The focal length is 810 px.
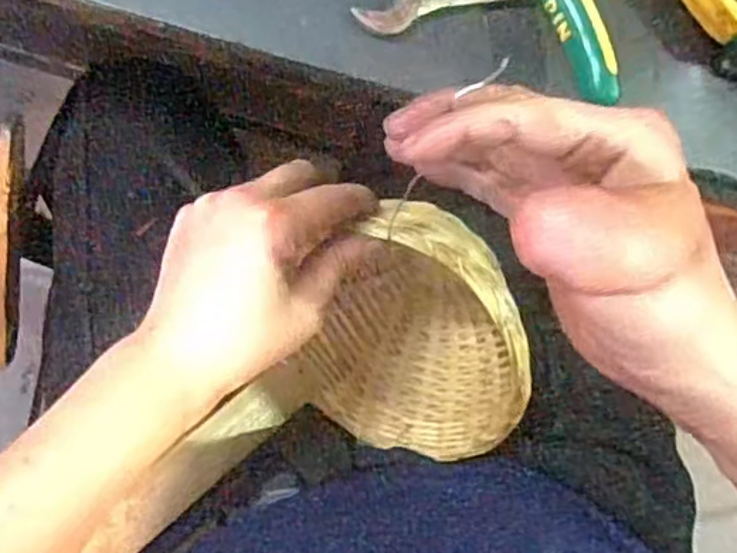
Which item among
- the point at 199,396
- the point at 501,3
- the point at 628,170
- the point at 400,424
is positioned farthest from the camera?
the point at 400,424

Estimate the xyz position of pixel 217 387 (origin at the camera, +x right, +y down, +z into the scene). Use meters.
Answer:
(-0.063, 0.046, 0.334)

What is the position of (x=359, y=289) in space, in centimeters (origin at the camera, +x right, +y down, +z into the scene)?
(-0.6, 0.8, 48.0)

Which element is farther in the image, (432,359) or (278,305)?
(432,359)

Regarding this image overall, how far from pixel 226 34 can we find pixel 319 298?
13.0cm

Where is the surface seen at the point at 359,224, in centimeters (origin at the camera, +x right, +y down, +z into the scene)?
(-0.5, -2.4, 37.7)

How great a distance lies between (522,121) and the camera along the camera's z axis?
0.27m

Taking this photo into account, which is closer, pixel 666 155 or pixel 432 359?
pixel 666 155

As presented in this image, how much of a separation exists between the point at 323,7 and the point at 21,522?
24.8 centimetres

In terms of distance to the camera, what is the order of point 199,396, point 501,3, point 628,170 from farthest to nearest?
point 501,3
point 199,396
point 628,170

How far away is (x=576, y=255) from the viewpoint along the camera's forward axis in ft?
0.82

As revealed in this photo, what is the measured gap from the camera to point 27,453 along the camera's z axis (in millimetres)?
302

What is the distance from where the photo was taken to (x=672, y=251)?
9.89 inches

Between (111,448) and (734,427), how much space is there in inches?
8.61

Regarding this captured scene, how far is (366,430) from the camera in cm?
46.2

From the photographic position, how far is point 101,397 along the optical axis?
32.0cm

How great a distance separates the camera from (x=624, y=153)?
26.5cm

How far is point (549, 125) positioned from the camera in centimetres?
27.2

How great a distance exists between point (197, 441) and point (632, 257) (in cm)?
26.3

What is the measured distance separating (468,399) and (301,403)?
0.307 ft

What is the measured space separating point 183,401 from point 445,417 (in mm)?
184

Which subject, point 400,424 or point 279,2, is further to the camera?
point 400,424

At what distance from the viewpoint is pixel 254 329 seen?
0.34 metres
